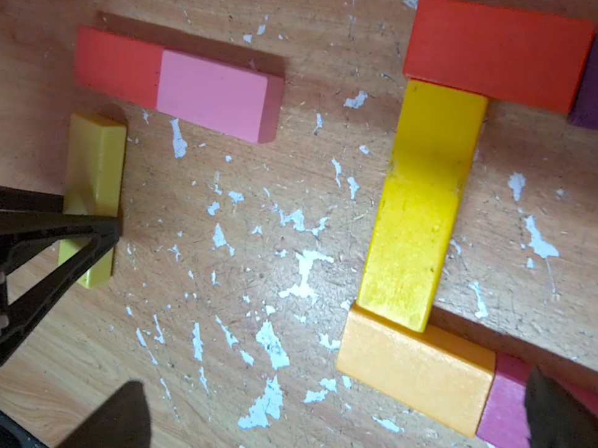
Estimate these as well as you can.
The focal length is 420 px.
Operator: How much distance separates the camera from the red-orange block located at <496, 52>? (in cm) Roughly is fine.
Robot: Around 15 cm.
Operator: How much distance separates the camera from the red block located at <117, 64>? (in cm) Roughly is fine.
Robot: Around 21 cm.
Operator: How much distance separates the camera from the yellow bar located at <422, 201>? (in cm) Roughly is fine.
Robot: Around 16 cm.
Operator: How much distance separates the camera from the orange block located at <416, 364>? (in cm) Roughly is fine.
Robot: Around 17 cm.
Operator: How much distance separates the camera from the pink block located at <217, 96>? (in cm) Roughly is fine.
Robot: Around 19 cm.
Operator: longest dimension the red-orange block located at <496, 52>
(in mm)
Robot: 59 mm.
